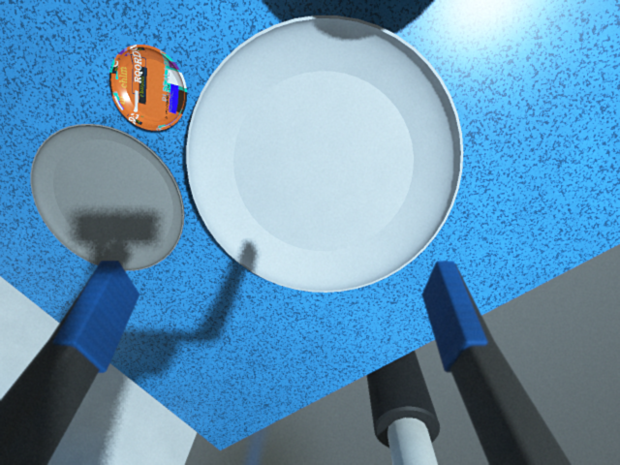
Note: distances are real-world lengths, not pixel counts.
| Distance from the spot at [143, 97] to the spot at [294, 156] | 15.4 centimetres |
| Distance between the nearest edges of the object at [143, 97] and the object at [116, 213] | 1.2 centimetres |
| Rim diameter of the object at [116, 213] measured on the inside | 16.1 centimetres |
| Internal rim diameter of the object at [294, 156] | 25.5 centimetres |
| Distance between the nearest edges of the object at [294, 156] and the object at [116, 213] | 2.3 centimetres |
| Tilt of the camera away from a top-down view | 23 degrees |
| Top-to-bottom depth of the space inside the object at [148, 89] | 0.8 centimetres |
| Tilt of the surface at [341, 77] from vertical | 88 degrees |
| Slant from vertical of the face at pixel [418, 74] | 50 degrees |
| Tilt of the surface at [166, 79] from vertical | 90 degrees |
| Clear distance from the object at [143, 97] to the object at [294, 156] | 1.9 centimetres |
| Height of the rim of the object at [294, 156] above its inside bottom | 2.5 centimetres |
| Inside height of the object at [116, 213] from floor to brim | 1.0 centimetres |
